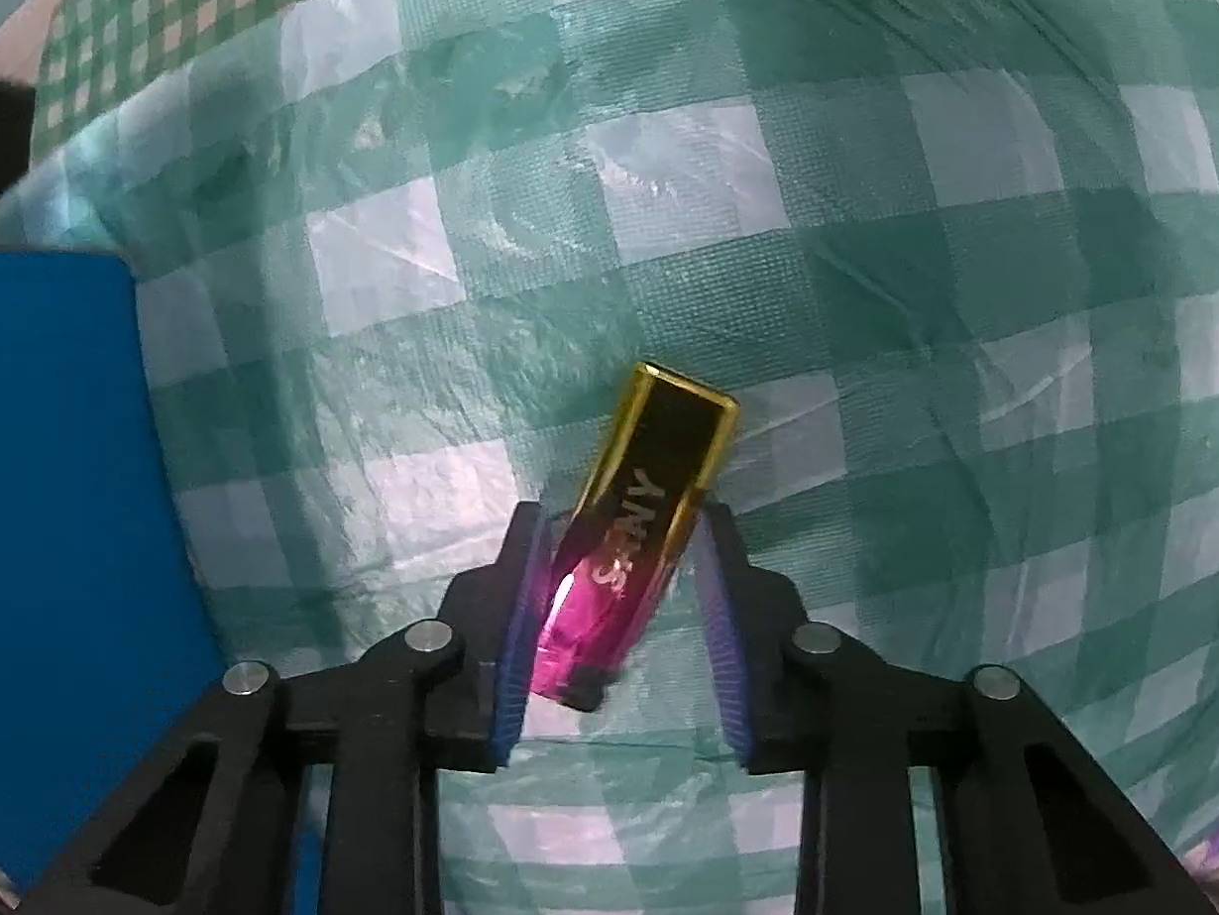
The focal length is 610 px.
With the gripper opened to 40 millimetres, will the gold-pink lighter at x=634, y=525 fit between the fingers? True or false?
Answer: true
